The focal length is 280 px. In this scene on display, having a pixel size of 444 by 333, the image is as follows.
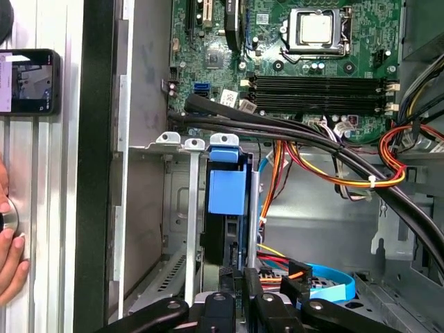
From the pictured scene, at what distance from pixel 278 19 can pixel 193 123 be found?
6.23 inches

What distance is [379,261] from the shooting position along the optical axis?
310 mm

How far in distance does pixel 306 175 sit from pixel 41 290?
14.34 inches

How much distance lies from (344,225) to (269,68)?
196 mm

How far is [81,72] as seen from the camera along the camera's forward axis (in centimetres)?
15.5

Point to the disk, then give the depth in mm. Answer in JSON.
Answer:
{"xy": [226, 212], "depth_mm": 165}

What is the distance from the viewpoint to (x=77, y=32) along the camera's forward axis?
1.109 ft

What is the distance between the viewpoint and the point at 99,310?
0.156m

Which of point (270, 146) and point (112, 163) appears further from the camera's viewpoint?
point (270, 146)

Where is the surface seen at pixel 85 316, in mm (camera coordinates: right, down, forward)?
(-79, 85, 157)

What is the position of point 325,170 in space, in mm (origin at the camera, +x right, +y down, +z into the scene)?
(119, 0, 316)

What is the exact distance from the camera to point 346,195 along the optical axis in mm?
259

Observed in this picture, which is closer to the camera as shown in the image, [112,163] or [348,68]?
[112,163]

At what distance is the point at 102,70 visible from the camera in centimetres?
15.3

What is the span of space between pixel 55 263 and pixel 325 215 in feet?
1.119

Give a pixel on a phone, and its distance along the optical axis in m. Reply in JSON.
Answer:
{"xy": [28, 81], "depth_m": 0.332}

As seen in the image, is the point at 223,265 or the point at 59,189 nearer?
the point at 223,265

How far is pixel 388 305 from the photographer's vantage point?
0.245 meters

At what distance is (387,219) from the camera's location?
25.2 centimetres
